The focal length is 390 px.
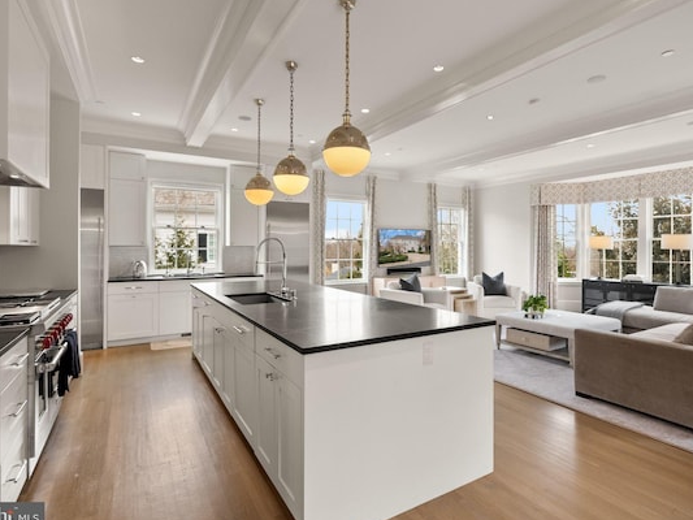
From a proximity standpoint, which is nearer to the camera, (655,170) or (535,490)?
(535,490)

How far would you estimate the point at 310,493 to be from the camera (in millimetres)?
1758

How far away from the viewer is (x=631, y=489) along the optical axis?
6.98ft

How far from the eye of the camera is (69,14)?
9.61 feet

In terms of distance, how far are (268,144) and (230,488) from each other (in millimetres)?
5297

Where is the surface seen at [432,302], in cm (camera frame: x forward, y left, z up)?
(689, -154, -75)

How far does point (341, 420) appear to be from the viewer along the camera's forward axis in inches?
71.8

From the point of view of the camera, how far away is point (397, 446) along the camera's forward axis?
1975mm

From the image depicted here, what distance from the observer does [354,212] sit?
7.83 metres

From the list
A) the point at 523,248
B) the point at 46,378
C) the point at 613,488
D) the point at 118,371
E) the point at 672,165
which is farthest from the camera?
the point at 523,248

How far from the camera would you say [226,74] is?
3.40m

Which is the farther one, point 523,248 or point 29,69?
point 523,248

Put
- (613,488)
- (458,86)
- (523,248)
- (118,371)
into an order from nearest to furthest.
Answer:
(613,488) → (458,86) → (118,371) → (523,248)

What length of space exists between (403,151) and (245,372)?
5003 millimetres

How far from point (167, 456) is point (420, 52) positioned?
11.9 feet

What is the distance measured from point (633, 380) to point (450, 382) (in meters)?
2.01

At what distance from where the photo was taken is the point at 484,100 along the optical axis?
14.1 ft

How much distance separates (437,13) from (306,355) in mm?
2570

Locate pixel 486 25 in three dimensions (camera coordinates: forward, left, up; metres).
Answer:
(2.88, -1.07, 1.79)

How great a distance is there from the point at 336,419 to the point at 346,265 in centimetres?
595

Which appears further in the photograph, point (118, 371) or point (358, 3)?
point (118, 371)

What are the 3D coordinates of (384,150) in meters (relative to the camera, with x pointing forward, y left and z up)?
(6.47, -0.64, 1.84)

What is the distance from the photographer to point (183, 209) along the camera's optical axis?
6459 mm
